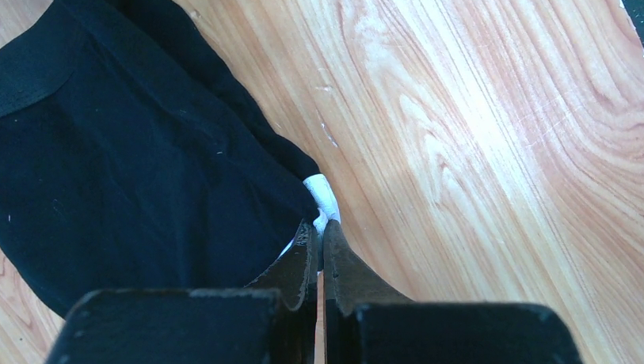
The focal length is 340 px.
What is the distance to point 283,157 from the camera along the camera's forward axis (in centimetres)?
16.1

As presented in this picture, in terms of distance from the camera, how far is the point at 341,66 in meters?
0.150

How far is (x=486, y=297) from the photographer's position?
0.156 m

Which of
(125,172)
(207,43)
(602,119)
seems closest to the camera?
(602,119)

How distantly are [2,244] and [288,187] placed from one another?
0.180m

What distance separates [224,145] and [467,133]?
10.8 centimetres

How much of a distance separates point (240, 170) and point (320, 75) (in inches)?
2.31

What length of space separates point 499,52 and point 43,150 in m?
0.234

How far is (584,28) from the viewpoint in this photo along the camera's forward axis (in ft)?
0.411

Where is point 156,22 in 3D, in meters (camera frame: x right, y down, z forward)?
(-0.079, -0.076, 0.163)

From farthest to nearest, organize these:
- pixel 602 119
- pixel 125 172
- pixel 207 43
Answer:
1. pixel 125 172
2. pixel 207 43
3. pixel 602 119

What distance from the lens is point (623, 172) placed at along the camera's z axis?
0.433 feet

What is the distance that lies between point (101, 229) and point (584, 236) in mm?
240

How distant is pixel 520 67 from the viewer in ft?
0.437

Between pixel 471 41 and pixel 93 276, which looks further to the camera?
pixel 93 276

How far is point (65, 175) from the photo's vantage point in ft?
0.623

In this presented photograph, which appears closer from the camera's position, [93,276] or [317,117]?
[317,117]

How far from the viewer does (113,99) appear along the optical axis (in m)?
0.176

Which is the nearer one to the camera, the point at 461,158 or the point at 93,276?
the point at 461,158

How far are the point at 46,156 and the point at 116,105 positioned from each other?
0.055 m

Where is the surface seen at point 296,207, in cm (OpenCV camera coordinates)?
(-1.2, 1.2, 15.8)

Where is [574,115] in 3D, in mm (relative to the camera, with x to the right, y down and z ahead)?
(99, -26, 132)

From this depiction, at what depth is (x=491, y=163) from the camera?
0.471ft
